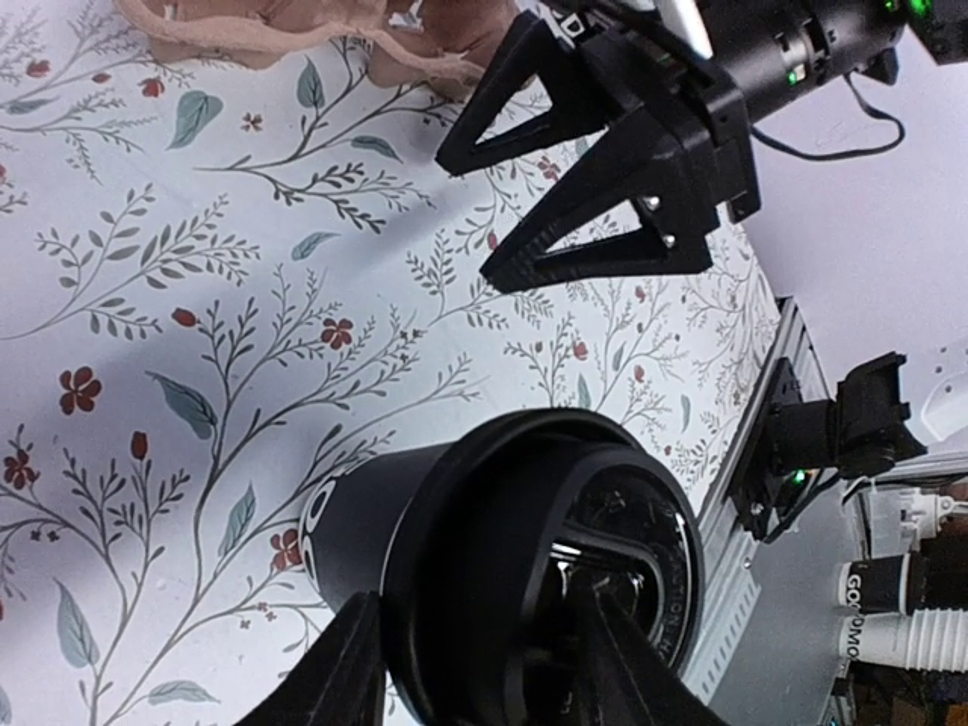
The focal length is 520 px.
[INFO] the cup located at <499, 545> left/right from fingers (centimeters; use signs: + is right): +0.3
[INFO] EE-frame vertical error the cup located at <499, 545> (centimeters; positive means up): +1.9
[INFO] the cup located at <499, 545> depth (centimeters): 8.7
